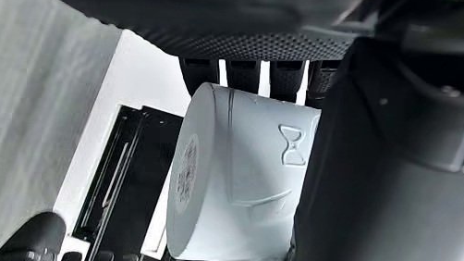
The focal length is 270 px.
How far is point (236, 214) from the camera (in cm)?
8.8
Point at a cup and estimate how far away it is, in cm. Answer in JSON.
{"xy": [235, 174], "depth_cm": 8.8}
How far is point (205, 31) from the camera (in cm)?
6.3
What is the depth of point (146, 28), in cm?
6.2
